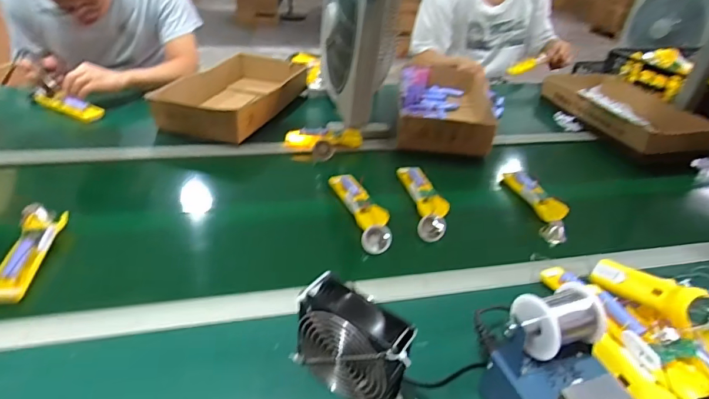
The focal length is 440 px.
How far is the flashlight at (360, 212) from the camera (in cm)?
79.7
